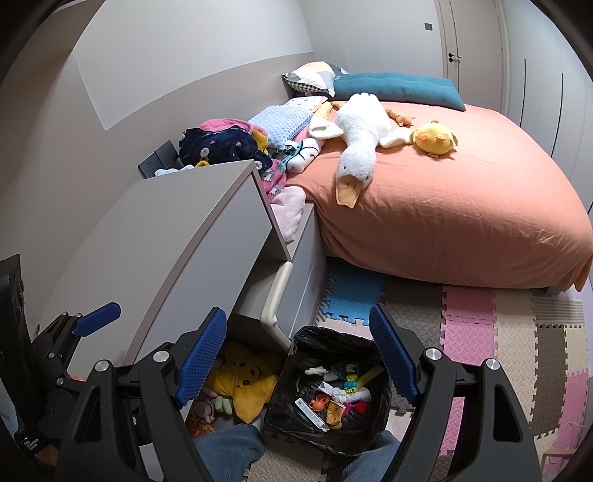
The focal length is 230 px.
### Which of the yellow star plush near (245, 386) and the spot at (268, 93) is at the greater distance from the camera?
the spot at (268, 93)

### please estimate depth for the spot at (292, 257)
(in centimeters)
approximately 66.4 centimeters

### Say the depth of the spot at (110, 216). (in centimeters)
approximately 47.2 centimeters

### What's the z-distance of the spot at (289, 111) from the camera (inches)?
approximately 39.5 inches

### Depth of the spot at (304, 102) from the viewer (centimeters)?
approximately 134.8 centimeters

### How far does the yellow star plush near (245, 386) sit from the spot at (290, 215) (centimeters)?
approximately 64.2 centimeters

